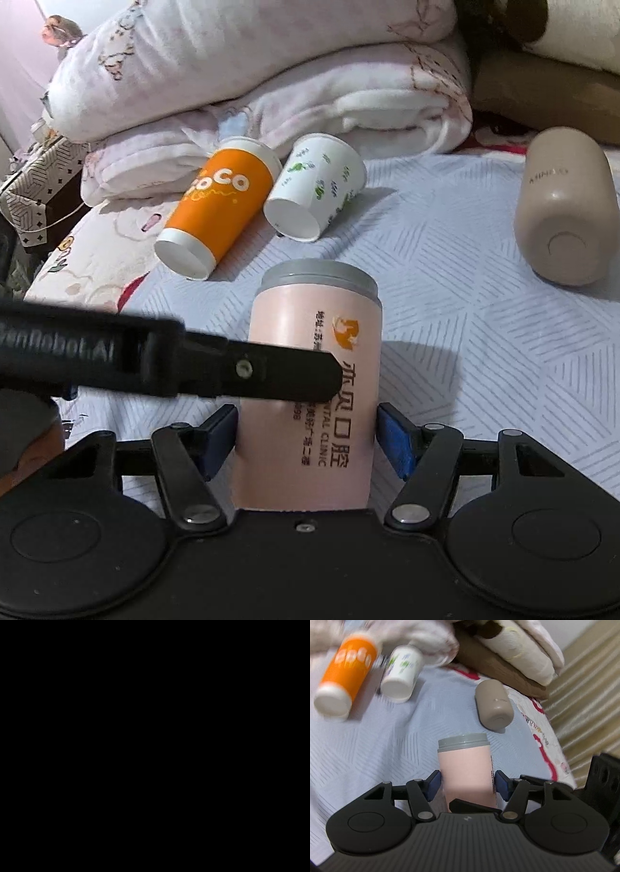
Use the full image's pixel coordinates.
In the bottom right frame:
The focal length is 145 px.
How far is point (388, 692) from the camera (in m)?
0.189
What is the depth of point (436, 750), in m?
0.216
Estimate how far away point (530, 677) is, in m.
0.601
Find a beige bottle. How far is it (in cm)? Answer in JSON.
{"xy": [493, 703], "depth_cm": 27.6}
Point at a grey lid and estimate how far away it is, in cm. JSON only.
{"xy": [464, 742], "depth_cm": 13.5}
